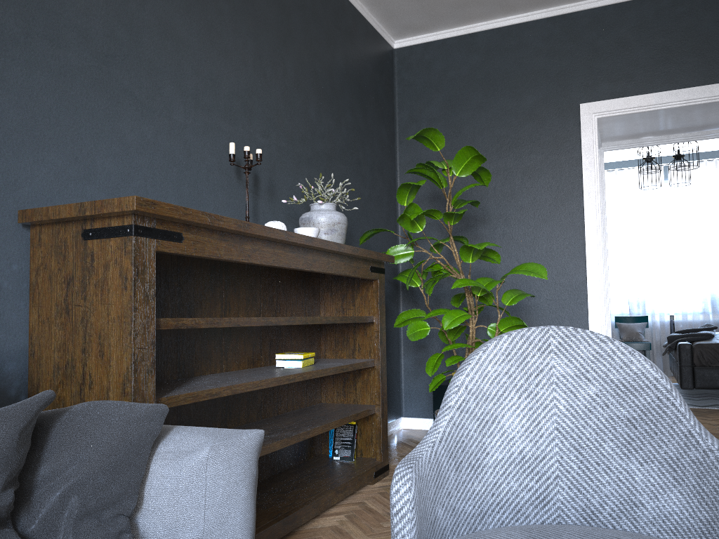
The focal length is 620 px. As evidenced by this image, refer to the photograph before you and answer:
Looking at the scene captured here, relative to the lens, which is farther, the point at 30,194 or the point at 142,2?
the point at 142,2

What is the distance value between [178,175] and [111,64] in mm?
482

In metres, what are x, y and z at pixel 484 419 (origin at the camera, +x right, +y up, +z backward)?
(0.26, -0.29, -1.29)

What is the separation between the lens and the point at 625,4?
4.22 meters

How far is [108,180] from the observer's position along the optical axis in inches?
85.6

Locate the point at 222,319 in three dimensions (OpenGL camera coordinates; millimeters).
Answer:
(-460, -136, -2096)

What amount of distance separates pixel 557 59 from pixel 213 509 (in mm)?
4096

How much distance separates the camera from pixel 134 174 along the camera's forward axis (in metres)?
2.29

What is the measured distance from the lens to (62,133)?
2.01 metres

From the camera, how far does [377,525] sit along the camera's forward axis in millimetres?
2507

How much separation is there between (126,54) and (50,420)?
1.56 meters

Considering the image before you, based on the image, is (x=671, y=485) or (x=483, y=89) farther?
(x=483, y=89)

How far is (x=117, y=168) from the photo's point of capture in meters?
2.22

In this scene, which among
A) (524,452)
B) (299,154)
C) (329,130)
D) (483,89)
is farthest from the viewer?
(483,89)

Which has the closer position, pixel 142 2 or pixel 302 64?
pixel 142 2

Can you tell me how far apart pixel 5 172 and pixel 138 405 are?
3.18 feet

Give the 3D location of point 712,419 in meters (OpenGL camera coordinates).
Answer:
(2.74, -1.09, -4.84)

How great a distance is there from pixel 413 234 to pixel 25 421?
152 inches

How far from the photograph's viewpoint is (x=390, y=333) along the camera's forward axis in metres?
4.57

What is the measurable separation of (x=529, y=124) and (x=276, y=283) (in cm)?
240

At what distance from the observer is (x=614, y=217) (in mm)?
8429

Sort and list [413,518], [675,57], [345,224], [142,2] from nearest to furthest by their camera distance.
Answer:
[413,518] < [142,2] < [345,224] < [675,57]

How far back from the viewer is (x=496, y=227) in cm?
451
